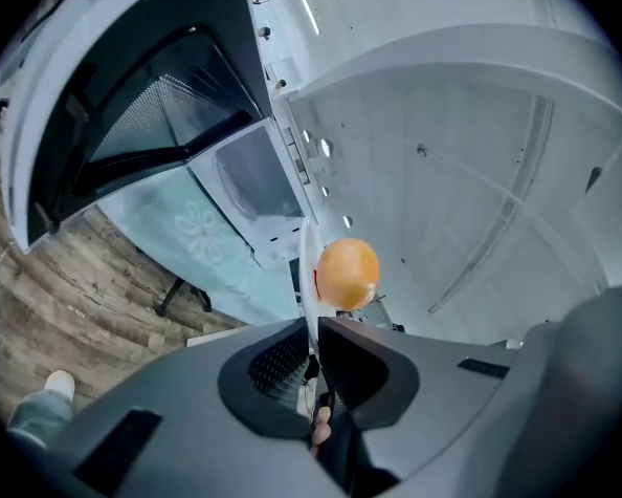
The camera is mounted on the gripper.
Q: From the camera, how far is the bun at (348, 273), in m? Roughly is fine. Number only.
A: 0.13
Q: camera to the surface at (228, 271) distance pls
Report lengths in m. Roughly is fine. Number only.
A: 0.37
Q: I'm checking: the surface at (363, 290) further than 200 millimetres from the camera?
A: nope
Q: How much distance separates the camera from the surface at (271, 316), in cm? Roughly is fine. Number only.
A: 54
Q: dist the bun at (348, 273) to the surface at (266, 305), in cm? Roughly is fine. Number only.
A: 44
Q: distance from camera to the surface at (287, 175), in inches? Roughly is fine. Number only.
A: 15
